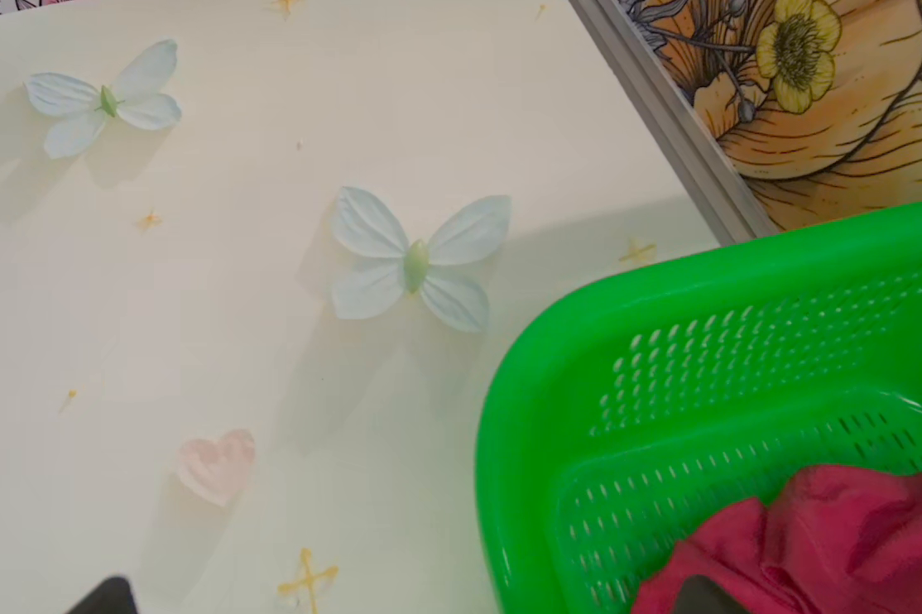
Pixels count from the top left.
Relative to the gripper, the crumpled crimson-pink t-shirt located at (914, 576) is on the right.
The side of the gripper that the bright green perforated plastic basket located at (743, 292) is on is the right.
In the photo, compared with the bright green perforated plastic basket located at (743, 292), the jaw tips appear lower.
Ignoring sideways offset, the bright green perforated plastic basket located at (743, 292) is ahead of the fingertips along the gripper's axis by 4 in.
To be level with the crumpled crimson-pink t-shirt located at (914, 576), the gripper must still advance 3 in.
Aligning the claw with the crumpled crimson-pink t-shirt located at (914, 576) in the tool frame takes 7 in right and 3 in down.
